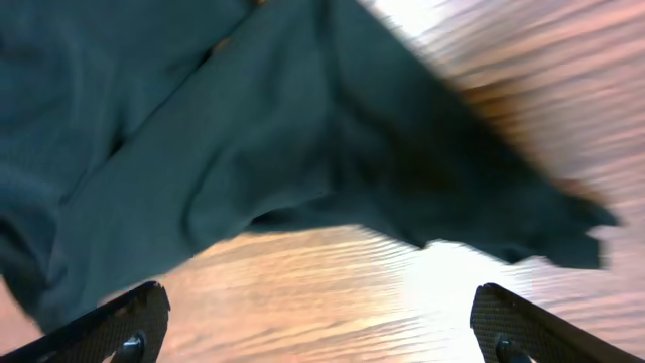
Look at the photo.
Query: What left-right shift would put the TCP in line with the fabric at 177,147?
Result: 0.102 meters to the left
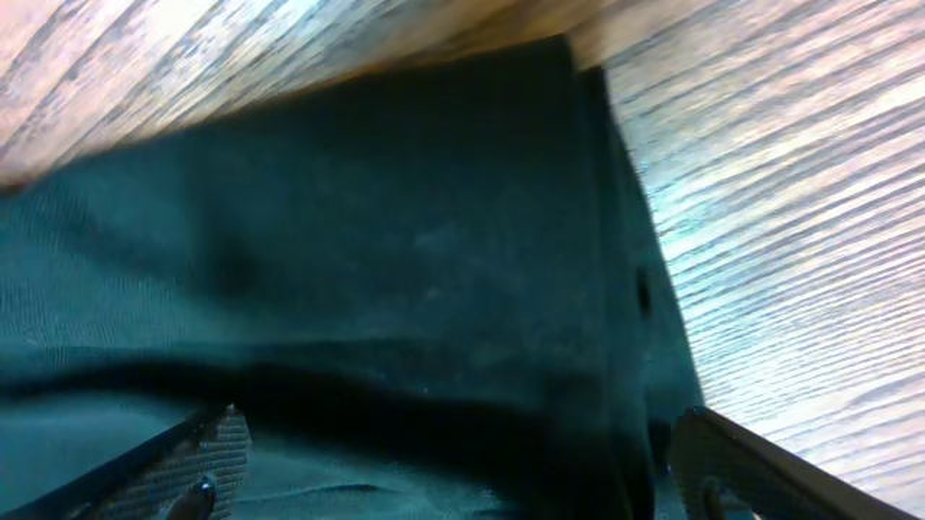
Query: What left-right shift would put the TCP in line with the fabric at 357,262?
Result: 0.026 meters to the left
